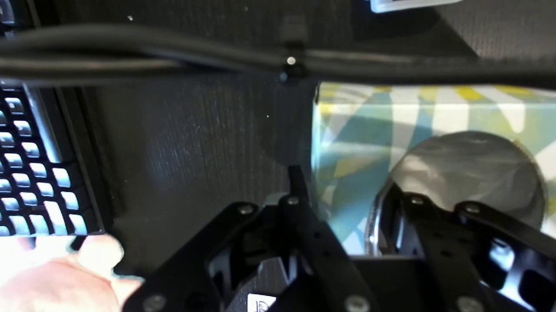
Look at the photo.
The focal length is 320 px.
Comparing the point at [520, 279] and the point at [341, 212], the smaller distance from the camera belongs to the point at [520, 279].
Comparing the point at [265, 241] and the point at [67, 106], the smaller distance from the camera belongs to the point at [265, 241].
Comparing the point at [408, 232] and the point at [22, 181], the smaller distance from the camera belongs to the point at [408, 232].
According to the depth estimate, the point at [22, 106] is 25.4 cm from the camera.
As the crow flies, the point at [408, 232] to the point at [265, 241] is 5.3 cm.
